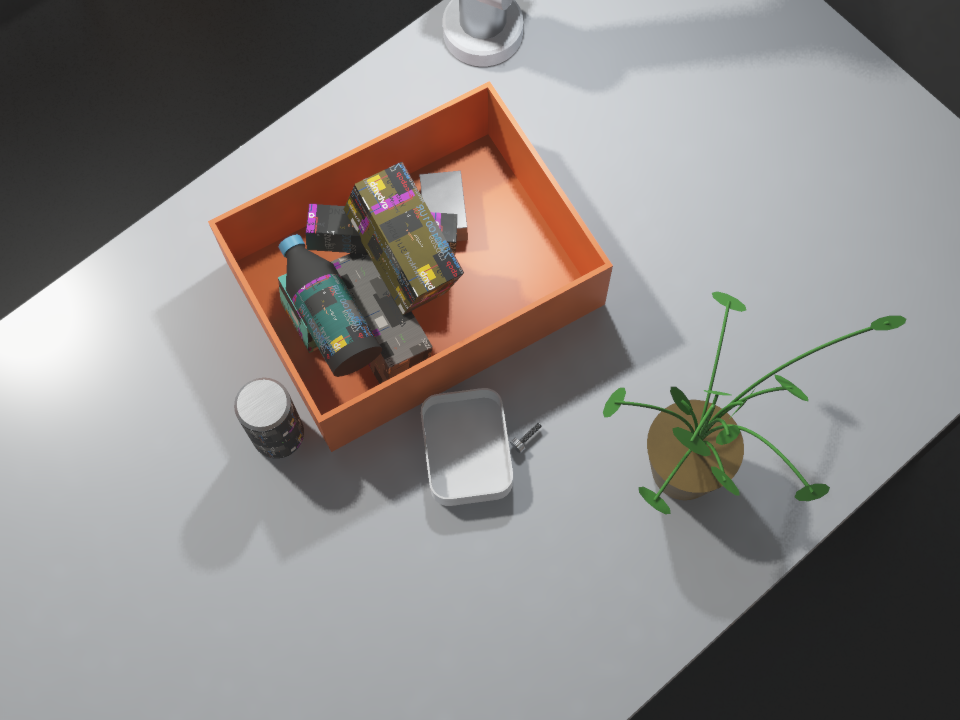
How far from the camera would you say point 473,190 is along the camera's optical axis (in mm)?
1731

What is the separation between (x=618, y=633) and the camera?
5.005 ft

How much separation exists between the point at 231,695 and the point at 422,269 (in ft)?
1.785

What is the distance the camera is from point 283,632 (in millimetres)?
1531

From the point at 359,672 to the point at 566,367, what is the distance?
0.456 m

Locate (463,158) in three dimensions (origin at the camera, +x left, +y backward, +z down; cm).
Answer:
(2.2, -174.8, -27.3)

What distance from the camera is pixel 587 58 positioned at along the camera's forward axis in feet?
5.921

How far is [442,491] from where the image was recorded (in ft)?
5.202

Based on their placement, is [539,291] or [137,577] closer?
[137,577]

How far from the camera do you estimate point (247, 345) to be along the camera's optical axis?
165.9 cm

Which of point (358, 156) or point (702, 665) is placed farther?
point (702, 665)

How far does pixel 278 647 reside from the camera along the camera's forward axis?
5.002ft

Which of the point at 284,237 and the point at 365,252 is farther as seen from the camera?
the point at 284,237

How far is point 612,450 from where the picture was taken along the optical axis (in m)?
1.604

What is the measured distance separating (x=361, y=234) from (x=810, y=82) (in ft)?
2.238

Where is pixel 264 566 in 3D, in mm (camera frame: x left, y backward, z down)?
(260, -1559, 249)

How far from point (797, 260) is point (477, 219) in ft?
1.391
